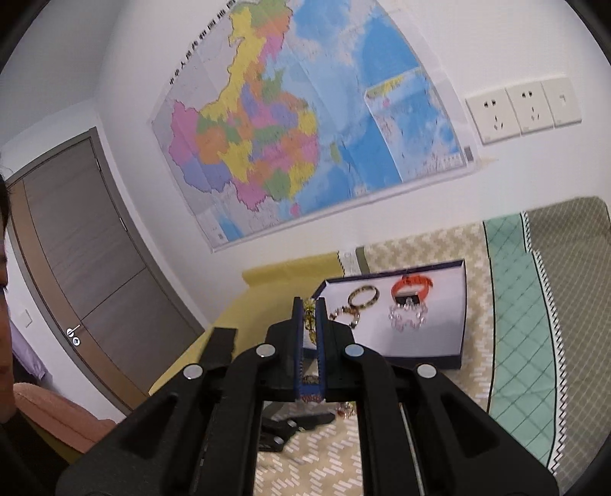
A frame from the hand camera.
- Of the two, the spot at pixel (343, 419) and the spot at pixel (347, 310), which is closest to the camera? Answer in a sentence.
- I'd say the spot at pixel (343, 419).
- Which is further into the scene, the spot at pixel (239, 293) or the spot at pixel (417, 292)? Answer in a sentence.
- The spot at pixel (239, 293), it's more distant.
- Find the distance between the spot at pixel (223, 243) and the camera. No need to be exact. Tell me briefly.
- 866 millimeters or so.
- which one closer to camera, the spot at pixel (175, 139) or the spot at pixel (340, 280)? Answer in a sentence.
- The spot at pixel (340, 280) sits closer.
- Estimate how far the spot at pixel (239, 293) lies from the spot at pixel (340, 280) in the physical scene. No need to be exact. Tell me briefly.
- Looks like 662 millimeters.
